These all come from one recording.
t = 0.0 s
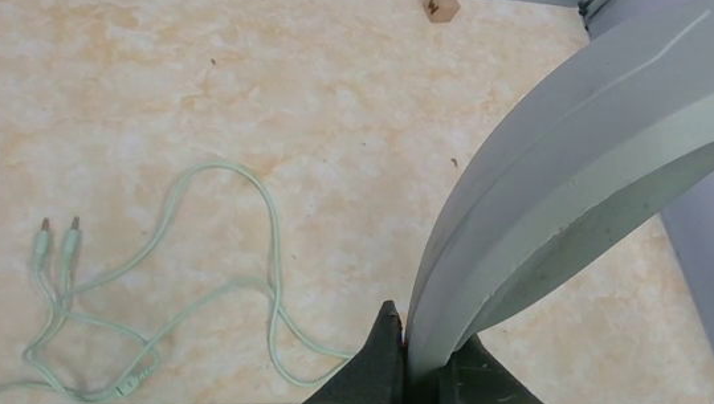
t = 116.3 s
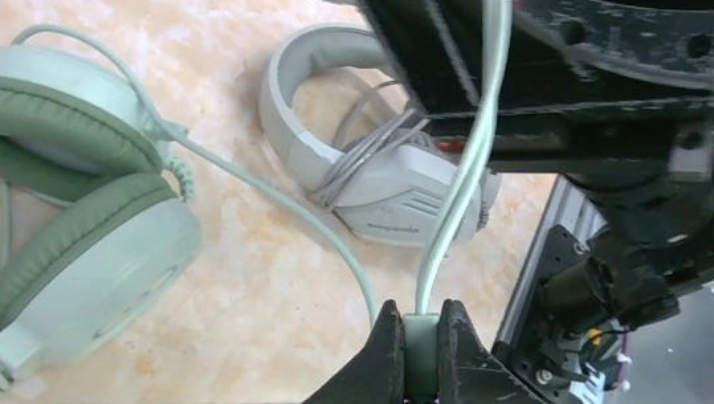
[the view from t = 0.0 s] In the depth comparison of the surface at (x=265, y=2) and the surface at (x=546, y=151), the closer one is the surface at (x=546, y=151).
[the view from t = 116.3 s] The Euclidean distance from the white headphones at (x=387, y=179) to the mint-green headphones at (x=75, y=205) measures one hundred ninety-three millimetres.
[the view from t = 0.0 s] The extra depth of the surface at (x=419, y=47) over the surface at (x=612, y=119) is six hundred forty-one millimetres.
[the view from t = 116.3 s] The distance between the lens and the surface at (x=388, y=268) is four hundred sixty-two millimetres.
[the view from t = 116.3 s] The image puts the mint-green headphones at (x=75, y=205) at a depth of two hundred sixty-four millimetres.
